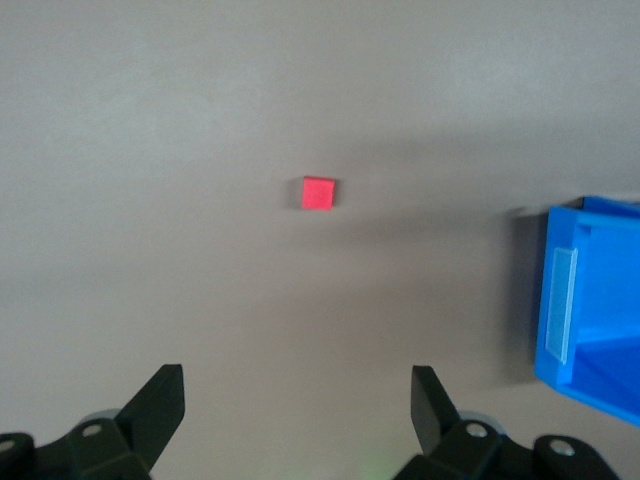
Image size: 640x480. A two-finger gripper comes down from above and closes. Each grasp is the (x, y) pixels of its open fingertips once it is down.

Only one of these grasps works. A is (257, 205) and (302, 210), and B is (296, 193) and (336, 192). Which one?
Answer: B

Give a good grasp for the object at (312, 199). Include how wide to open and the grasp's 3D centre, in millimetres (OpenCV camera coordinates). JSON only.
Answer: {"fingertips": [[294, 189], [339, 194]], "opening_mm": 55, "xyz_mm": [-8, -64, 474]}

